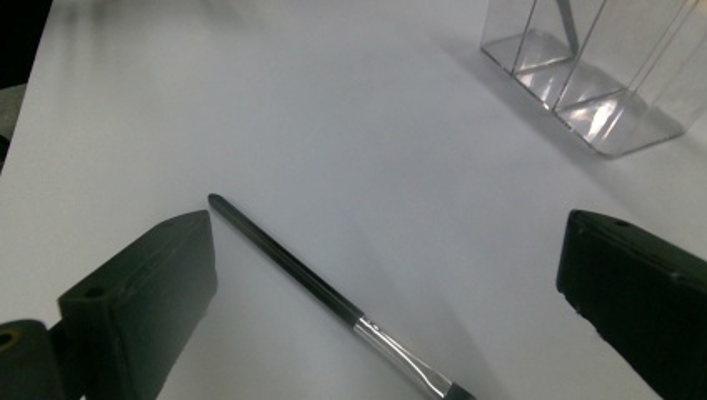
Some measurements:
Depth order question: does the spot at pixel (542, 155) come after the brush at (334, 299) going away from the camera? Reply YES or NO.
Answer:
YES
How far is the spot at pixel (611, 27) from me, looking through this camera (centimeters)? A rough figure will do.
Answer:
It's about 16 cm away.
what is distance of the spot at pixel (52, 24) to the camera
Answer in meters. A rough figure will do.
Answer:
The depth is 0.33 m.
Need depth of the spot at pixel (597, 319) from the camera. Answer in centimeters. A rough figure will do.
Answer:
I'd estimate 8 cm.
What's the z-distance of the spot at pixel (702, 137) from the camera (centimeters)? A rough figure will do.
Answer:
I'd estimate 20 cm.
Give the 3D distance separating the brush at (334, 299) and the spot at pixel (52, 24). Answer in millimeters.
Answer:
It's about 376 mm.
